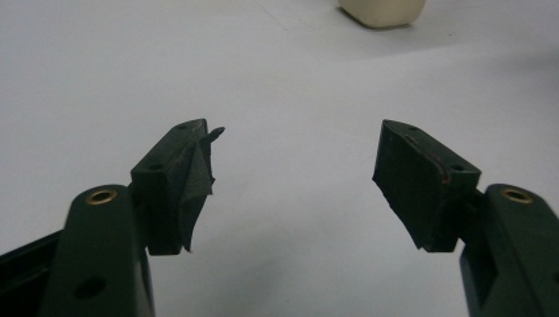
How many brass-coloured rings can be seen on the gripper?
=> Two rings
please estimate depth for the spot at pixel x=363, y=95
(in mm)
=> From the viewpoint of this photo, the spot at pixel x=363, y=95 is 232 mm away.
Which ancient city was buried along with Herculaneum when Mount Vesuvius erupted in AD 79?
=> Pompeii was buried in that eruption.
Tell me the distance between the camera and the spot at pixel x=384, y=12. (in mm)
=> The distance from the camera to the spot at pixel x=384, y=12 is 302 mm.
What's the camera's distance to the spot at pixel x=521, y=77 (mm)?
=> The spot at pixel x=521, y=77 sits 285 mm from the camera.
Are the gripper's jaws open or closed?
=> The gripper's jaws are open.
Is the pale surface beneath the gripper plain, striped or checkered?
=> Plain
